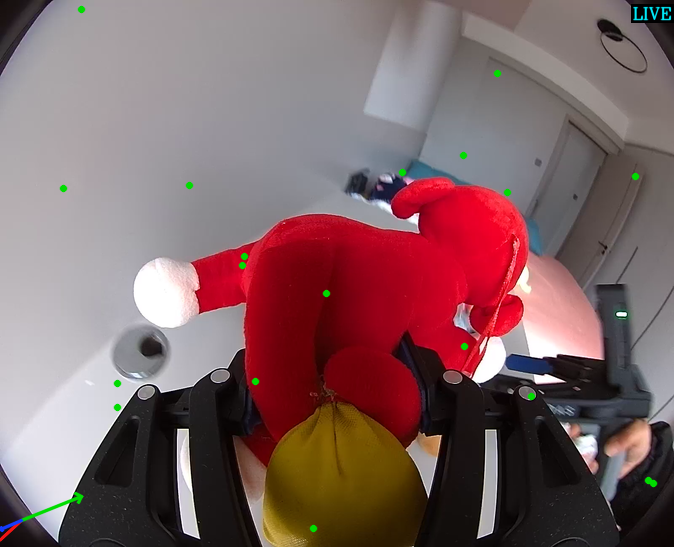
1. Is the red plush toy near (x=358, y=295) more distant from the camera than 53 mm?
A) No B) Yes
B) Yes
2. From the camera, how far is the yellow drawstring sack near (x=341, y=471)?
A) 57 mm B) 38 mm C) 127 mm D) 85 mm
A) 57 mm
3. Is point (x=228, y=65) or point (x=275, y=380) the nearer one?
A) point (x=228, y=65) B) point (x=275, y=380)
B) point (x=275, y=380)
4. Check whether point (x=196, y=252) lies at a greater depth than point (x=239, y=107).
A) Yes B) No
A) Yes
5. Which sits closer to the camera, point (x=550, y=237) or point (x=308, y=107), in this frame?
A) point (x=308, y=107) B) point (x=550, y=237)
A) point (x=308, y=107)
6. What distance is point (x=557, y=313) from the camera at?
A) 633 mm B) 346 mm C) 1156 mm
C) 1156 mm
